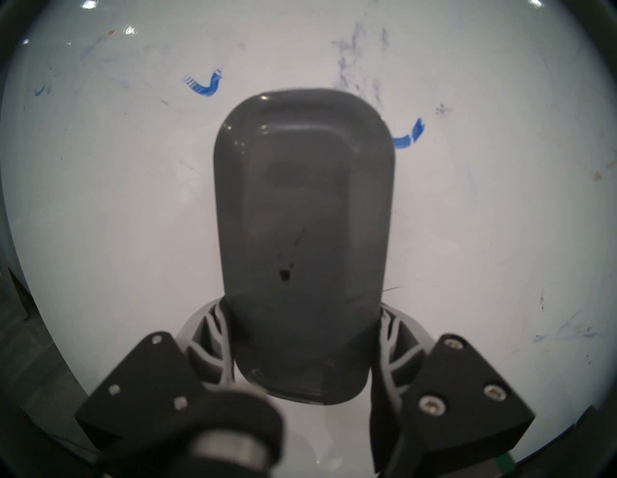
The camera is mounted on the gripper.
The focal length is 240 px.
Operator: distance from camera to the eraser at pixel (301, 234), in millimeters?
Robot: 76mm
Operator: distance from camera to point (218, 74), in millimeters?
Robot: 86mm
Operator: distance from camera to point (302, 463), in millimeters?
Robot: 200mm
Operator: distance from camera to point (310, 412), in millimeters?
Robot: 156mm
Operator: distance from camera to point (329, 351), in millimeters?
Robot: 89mm
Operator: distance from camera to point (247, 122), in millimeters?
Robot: 71mm
